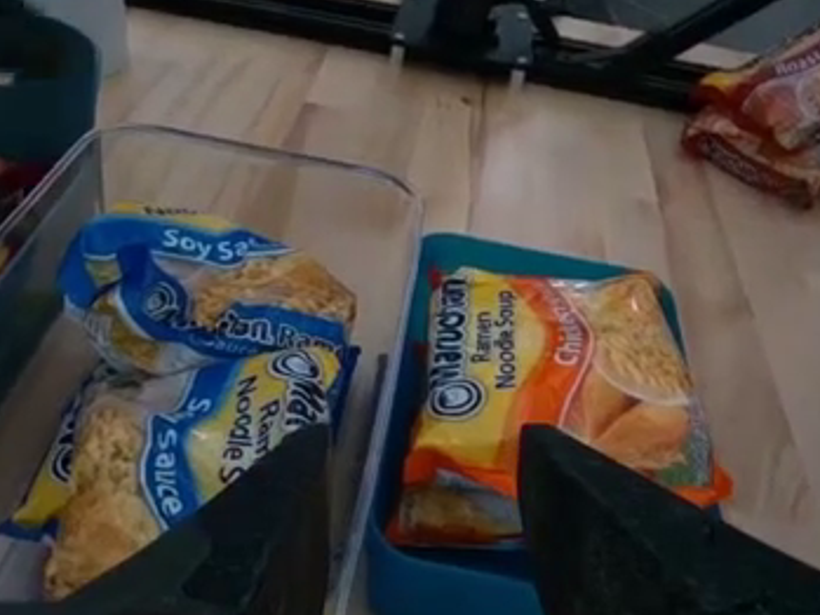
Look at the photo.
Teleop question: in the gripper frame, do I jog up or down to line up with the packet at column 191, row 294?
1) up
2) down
2) down
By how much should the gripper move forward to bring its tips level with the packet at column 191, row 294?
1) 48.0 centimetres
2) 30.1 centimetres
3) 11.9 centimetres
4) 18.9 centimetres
4) 18.9 centimetres
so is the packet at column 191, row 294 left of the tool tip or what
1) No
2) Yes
2) Yes
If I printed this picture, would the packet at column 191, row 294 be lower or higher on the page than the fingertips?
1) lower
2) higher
2) higher
